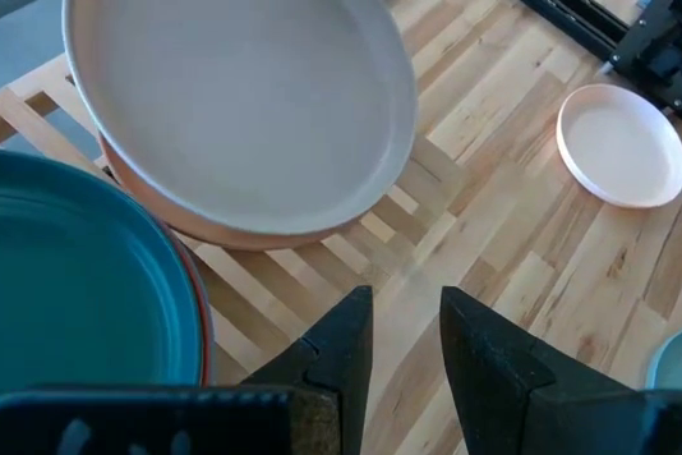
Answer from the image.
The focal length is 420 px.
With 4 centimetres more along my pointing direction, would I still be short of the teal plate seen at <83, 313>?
Yes.

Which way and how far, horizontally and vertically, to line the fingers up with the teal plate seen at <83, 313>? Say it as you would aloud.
Fourteen centimetres to the left, four centimetres down.

